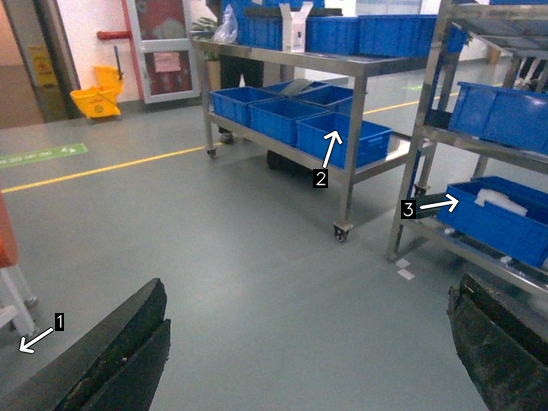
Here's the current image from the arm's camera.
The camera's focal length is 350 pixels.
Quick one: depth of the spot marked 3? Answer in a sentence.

It's about 1.44 m away.

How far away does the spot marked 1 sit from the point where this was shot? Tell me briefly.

Maybe 1.23 m.

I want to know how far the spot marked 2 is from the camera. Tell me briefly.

Approximately 2.07 m.

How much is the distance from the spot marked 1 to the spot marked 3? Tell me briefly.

Close to 1.75 m.

